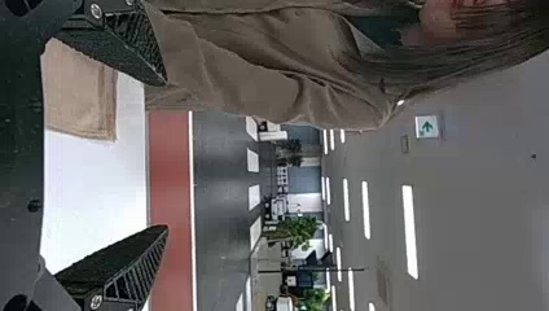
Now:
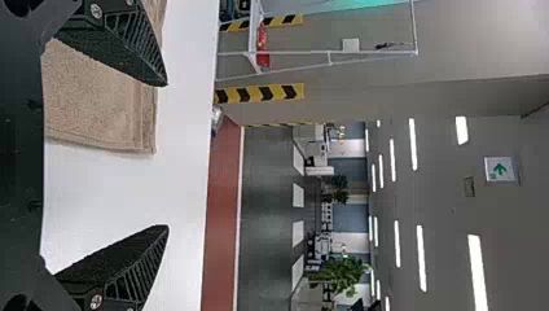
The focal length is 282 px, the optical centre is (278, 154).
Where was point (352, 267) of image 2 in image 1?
[307, 225]
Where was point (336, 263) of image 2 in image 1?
[291, 222]
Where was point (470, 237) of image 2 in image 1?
[404, 188]
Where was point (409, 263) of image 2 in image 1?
[356, 216]
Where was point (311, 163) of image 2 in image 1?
[264, 129]
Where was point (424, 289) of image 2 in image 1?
[368, 237]
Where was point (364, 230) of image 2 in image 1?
[317, 190]
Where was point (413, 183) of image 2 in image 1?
[359, 144]
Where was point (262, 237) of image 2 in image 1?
[217, 203]
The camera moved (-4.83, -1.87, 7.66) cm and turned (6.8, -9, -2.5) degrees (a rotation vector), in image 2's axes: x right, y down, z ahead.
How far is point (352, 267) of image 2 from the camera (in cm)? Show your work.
Same point in image 1: (307, 225)
Lens distortion: small
With the camera's turn undone = (307, 225) rotated by (-6.8, 9, 2.5) degrees = (351, 267)
Shift in x = 351 - 352 = -1 px, too small to triangulate
Depth: about 871.3 cm
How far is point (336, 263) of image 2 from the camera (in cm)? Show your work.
Same point in image 1: (291, 222)
Lens distortion: small
With the camera's turn undone = (291, 222) rotated by (-6.8, 9, 2.5) degrees = (334, 262)
Shift in x = 334 - 336 = -2 px, too small to triangulate
Depth: about 875.6 cm
